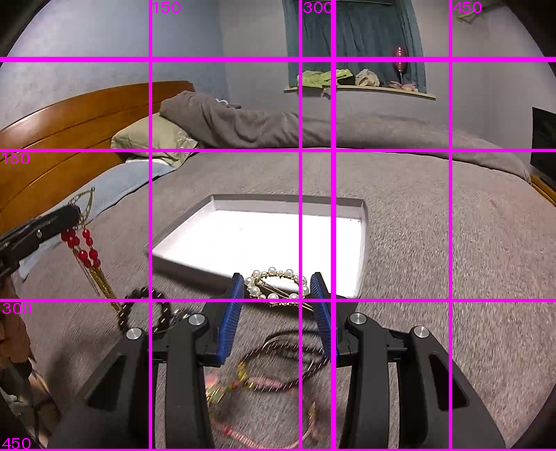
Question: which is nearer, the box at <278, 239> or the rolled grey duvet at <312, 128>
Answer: the box

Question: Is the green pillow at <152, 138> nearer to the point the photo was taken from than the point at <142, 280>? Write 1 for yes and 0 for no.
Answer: 0

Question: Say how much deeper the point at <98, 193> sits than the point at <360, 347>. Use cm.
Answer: about 51.3 centimetres

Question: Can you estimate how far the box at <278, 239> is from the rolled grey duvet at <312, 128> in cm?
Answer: about 65.6 centimetres

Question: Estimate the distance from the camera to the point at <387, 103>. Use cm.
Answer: about 168.1 centimetres

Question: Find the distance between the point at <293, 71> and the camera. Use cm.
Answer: about 177.8 centimetres

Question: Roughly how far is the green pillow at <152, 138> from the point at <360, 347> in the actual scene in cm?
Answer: about 111.2 centimetres

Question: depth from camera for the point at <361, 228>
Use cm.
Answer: about 29.6 centimetres

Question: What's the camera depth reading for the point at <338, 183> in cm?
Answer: about 47.5 centimetres

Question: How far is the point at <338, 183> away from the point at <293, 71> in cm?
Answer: about 199.3 centimetres

